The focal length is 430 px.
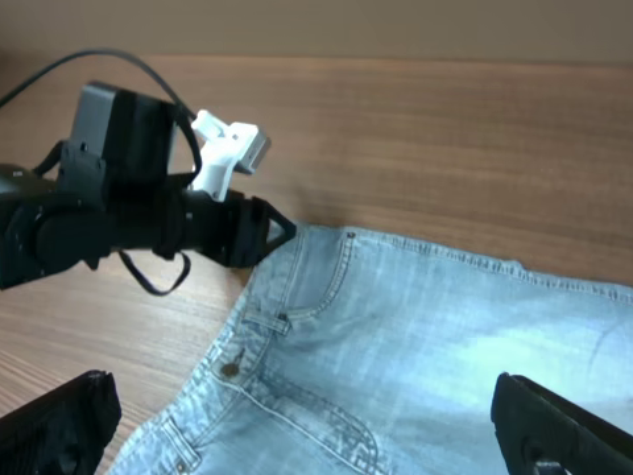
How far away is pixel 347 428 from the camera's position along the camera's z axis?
0.381 metres

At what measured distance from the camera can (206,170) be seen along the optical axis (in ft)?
1.197

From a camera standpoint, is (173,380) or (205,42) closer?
(173,380)

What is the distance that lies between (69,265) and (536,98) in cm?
50.6

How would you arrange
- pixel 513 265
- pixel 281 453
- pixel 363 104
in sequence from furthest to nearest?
pixel 363 104 → pixel 513 265 → pixel 281 453

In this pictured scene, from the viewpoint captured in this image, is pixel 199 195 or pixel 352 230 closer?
pixel 199 195

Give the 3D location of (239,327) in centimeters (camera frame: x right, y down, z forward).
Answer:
(-8.1, 9.4, 44.6)

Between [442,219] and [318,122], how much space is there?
20.9 centimetres

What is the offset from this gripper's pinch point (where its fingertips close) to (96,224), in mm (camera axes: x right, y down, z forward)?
(-141, -43, 180)

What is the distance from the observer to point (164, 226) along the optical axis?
32.2 cm

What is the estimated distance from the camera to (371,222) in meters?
0.470

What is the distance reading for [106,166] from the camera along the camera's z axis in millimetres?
274

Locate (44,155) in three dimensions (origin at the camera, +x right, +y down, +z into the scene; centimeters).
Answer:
(-42.1, -12.7, 64.4)

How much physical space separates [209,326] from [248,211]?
5.96 inches

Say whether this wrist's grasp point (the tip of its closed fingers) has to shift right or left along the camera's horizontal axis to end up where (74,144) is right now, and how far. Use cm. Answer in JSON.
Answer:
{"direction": "left", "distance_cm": 16.4}

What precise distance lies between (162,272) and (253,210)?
18.2cm

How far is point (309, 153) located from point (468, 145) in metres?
0.187

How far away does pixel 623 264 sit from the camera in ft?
1.303

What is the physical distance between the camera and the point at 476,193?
46.0 cm

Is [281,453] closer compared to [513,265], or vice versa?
[281,453]

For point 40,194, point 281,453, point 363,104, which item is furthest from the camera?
point 363,104

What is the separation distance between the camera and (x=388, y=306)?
42.4 centimetres

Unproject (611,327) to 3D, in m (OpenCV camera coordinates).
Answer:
(0.255, 0.078, 0.374)

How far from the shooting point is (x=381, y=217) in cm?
47.1

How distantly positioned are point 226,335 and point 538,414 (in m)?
0.395

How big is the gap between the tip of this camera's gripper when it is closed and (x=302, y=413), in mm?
325

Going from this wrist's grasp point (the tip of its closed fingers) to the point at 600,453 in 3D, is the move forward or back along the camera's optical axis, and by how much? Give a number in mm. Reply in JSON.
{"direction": "back", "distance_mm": 30}
